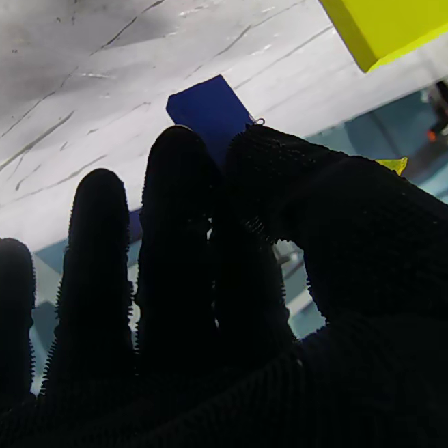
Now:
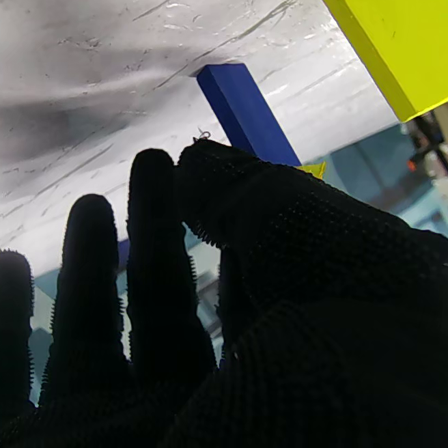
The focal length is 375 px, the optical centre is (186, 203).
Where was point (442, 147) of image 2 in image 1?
out of view
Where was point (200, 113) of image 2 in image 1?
[170, 76]
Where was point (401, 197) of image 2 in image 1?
[419, 169]
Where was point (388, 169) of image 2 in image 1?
[406, 139]
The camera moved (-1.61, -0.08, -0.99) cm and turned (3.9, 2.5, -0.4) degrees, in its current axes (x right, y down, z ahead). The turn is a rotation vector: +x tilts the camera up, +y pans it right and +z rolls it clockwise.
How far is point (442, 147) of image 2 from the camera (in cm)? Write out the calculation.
Same point in image 1: out of view, so can't triangulate
Depth by eye ≈ 102.2 cm
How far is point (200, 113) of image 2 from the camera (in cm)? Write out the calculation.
Same point in image 1: (170, 76)
Lens distortion: small
Without the rotation = (170, 76) rotated by (-3.9, -2.5, 0.4) degrees = (155, 103)
Disparity in x = 155 - 200 = -45 px
Pixels from centre = 155 - 186 = -31 px
Depth = (focal length × move right - pixels from centre × move ahead) / disparity = (375 × (-1.61) - (-31) × (-0.99)) / (-45) = (-603.75 - 30.69) / (-45) = -634.44 / (-45) = 14.1 cm
